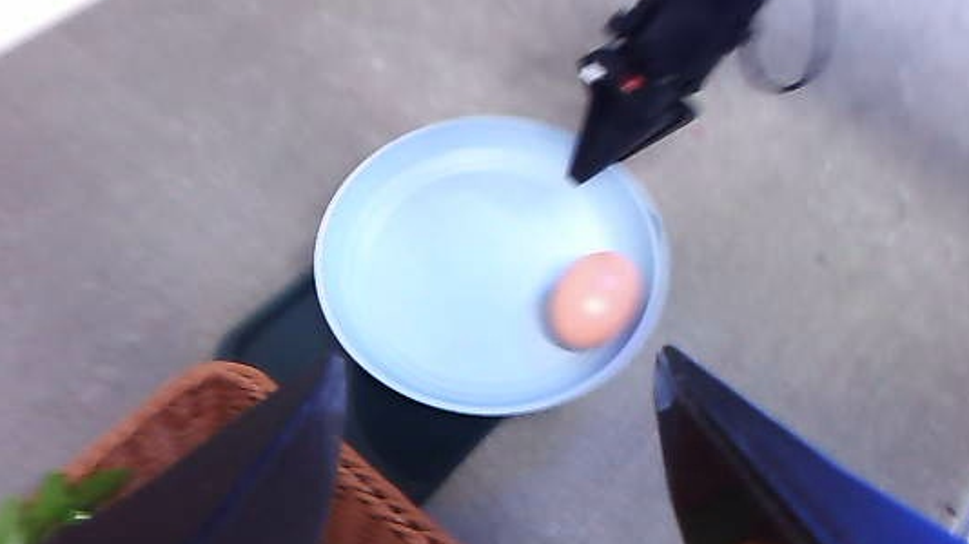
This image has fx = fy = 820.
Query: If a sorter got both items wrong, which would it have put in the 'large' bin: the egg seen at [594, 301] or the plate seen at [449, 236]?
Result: the egg
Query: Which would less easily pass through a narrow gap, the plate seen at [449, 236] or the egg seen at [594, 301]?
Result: the plate
